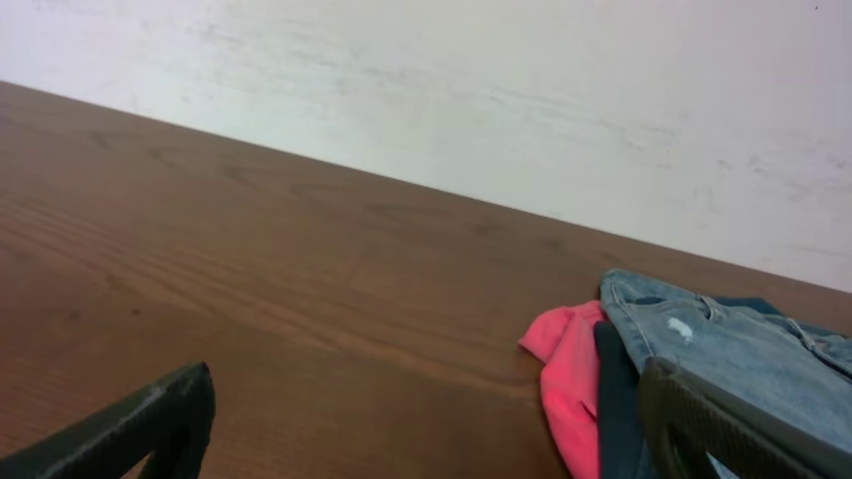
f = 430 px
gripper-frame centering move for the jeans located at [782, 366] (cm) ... 28.1 right / 16.0 down
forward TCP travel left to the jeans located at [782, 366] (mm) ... 193
